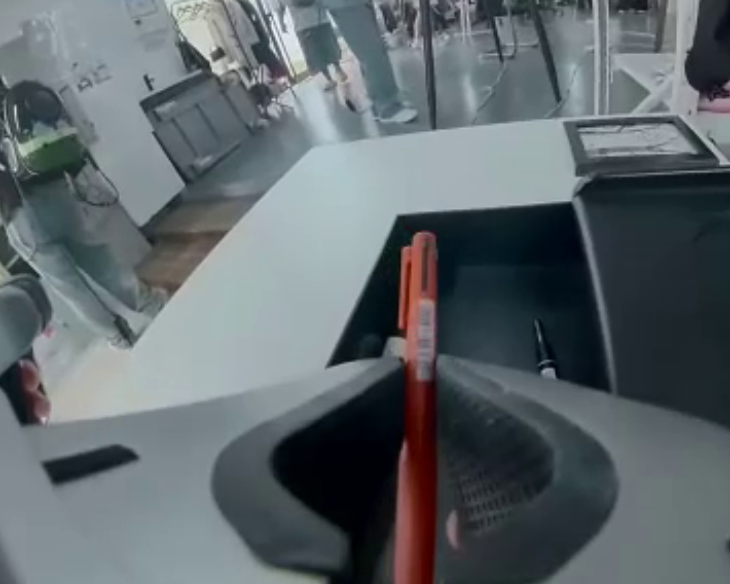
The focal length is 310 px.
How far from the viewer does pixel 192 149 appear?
228.6 cm

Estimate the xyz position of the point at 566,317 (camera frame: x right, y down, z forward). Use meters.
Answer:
(0.121, 0.021, 0.169)

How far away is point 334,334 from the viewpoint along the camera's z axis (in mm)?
242

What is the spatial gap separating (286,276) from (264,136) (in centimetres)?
278.1

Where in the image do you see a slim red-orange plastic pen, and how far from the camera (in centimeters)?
[416,307], 12.6 centimeters

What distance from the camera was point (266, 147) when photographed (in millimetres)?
2359

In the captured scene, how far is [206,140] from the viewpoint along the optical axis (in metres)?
2.38

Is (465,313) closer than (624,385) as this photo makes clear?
No

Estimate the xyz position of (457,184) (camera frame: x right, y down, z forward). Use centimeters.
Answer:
(9.8, -11.4, 30.6)

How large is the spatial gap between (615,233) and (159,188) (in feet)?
9.06

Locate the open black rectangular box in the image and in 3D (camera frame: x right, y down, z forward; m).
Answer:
[473,274], at (0.079, -0.011, 0.219)

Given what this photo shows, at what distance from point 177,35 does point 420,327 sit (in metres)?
3.65

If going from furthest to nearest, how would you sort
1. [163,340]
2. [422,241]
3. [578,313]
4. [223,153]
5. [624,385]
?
[223,153]
[163,340]
[578,313]
[422,241]
[624,385]

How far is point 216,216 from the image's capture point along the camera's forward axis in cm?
192.3

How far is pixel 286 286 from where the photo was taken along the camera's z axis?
0.30 m

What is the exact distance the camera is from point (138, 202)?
6.753 feet

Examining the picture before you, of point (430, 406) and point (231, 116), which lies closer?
point (430, 406)

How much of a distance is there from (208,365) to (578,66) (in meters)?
2.57

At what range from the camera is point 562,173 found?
0.25 meters

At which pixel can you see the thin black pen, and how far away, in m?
[545, 348], 0.157 m
